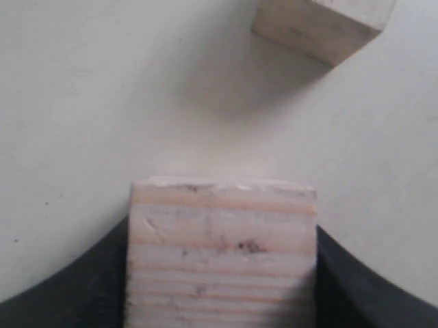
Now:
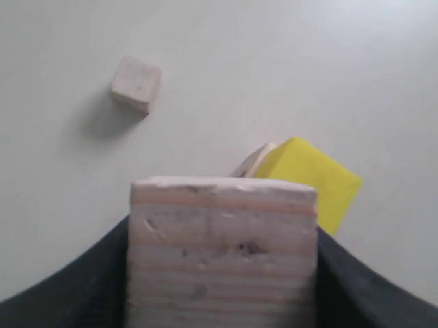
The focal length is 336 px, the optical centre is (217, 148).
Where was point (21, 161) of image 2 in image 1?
[26, 149]
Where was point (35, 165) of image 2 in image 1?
[57, 163]
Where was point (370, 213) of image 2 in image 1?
out of view
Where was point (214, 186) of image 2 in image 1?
moved
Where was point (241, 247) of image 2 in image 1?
moved
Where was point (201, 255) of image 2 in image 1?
moved
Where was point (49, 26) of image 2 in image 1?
out of view
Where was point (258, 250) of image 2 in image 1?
moved
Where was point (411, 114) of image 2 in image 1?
out of view
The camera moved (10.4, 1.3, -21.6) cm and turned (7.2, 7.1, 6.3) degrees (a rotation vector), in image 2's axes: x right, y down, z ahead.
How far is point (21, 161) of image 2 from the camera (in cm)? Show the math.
Match in image 1: (26, 149)
Lens distortion: small
With the camera's turn undone = (26, 149) rotated by (-7.2, -7.1, -6.3) degrees = (-33, 219)
Shift in y = 219 - 161 = 58 px
Pixels from centre = 219 - 148 = 71 px
Depth = (focal length * move down - pixels from centre * move ahead) / shift = (336 * 1.3 - 71 * (-21.6)) / 58 = (436.8 - (-1533.6)) / 58 = 1970.4 / 58 = 34.0 cm
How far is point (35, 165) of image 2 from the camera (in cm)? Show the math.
Match in image 1: (57, 163)
Lens distortion: small
With the camera's turn undone = (57, 163) rotated by (-7.2, -7.1, -6.3) degrees = (4, 230)
Shift in y = 230 - 165 = 65 px
Pixels from centre = 230 - 148 = 82 px
Depth = (focal length * move down - pixels from centre * move ahead) / shift = (336 * 1.3 - 82 * (-21.6)) / 65 = (436.8 - (-1771.2)) / 65 = 2208 / 65 = 34.0 cm
